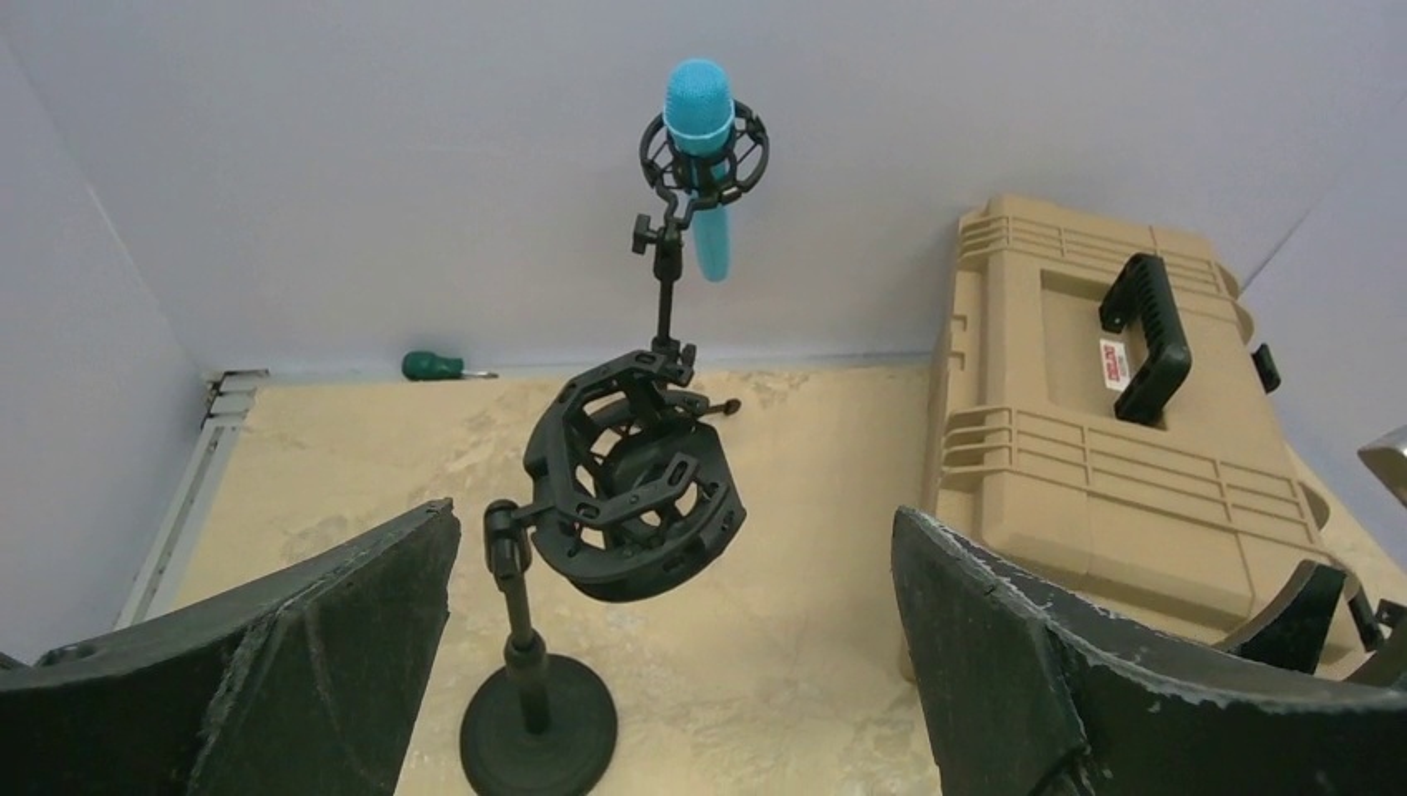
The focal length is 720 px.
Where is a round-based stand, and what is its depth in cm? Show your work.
Position in the image: (520, 763)
Edge pixels: (462, 725), (616, 725)
Apparent size = 616 - 462 = 154 px
Real size ≈ 10.8 cm
Depth = focal length * real size / apparent size = 720 * 10.8 / 154 = 50.5 cm
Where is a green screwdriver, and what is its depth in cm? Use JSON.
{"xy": [427, 365], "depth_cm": 73.6}
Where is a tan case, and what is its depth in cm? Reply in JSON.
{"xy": [1155, 514], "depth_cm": 42.5}
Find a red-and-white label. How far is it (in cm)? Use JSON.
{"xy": [1110, 349], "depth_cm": 55.9}
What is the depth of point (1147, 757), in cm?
6.4
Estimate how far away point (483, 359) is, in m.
0.77
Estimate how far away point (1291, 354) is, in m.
0.81
